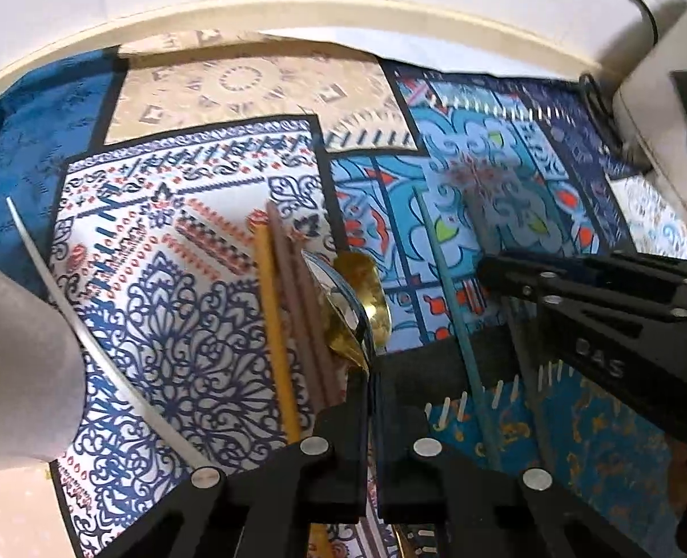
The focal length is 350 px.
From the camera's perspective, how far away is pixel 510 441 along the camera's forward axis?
0.497 feet

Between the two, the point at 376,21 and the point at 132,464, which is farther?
the point at 376,21

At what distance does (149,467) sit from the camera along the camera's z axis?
12.4 centimetres

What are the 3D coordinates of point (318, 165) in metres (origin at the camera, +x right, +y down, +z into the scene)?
(-0.015, -0.066, 0.196)

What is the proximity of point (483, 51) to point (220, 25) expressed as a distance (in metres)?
0.23

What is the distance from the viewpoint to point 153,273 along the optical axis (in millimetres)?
157

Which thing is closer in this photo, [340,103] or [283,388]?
[283,388]

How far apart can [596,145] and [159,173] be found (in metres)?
0.36

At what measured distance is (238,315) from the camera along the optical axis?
0.16m

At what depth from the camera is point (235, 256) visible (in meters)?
0.17

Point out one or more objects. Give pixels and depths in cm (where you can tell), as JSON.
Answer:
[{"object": "patterned cloth", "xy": [173, 321], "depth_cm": 15.1}, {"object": "yellow chopstick", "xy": [273, 321], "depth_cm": 15.7}, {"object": "thin white stick", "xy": [87, 333], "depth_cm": 13.8}, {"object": "silver spoon", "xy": [336, 287], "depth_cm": 13.3}, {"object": "gold spoon", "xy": [373, 287], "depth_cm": 14.8}, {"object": "white appliance", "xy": [649, 101]}]

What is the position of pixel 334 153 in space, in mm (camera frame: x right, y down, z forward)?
(-6, -75, 201)

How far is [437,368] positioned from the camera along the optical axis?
162mm

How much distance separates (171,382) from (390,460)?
111mm

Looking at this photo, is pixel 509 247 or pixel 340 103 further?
pixel 340 103

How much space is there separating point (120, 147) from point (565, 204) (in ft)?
1.03

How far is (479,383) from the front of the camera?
16.2 cm

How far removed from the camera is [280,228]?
17.6 cm
